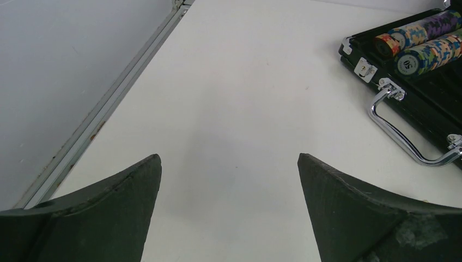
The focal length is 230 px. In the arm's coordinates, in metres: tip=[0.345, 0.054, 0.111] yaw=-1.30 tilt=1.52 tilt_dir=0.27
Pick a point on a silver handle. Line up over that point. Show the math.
Silver handle: at (391, 91)
Where the gripper would land: (230, 212)
Offset right in the picture ≈ 0.200 m
Offset up in the picture ≈ 0.135 m
Picture right, in the arm's axes = (cos(yaw), sin(yaw)) = (cos(-1.30), sin(-1.30)) = (0.267, -0.964)
Picture up, in the arm's axes = (-sin(yaw), cos(yaw)) = (0.964, 0.267)
Move = offset right · picture right + offset up · picture up = 0.200 · (0.267, -0.964) + 0.135 · (0.964, 0.267) = (0.184, -0.157) m
Goal = tip + move = (0.345, 0.054) + (0.184, -0.157) = (0.529, -0.103) m
Distance to move = √(0.184² + (-0.157)²) = 0.242 m
Lined up before moving (within 0.02 m)? 0.242 ≥ 0.02, so no
